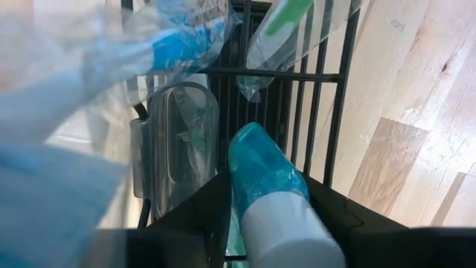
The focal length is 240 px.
Robot, is the white cap near <271, 194> under 5 cm from your finger tips? Return a boolean. -> True
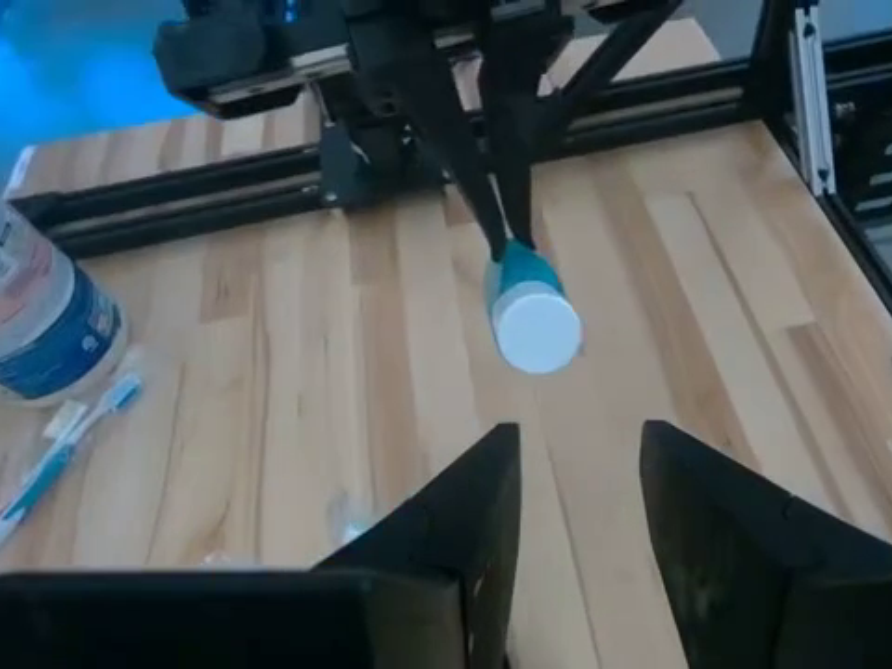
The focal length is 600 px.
Robot, is the white cap under 10 cm from your finger tips? Return a boolean. -> True
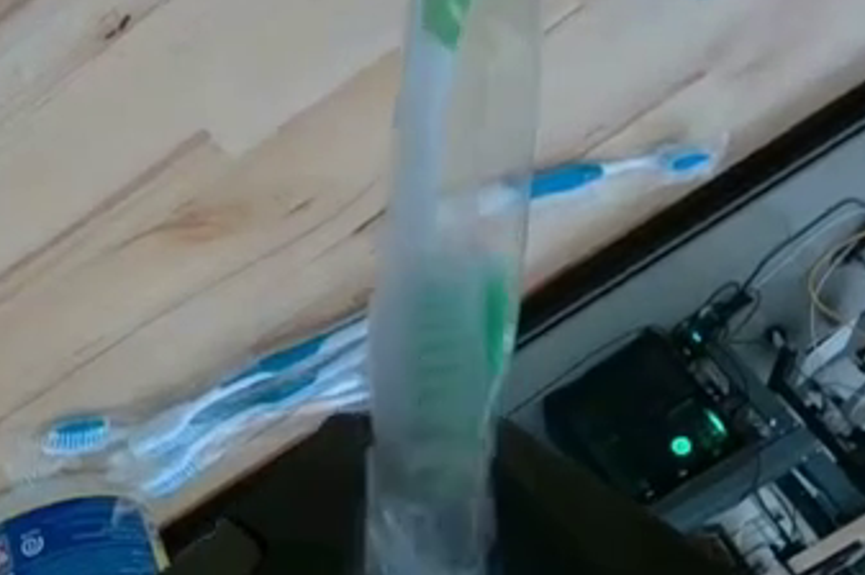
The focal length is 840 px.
Robot, is the wrapped green toothbrush near <460, 255> under 4 cm from your finger tips? Return a boolean. -> True
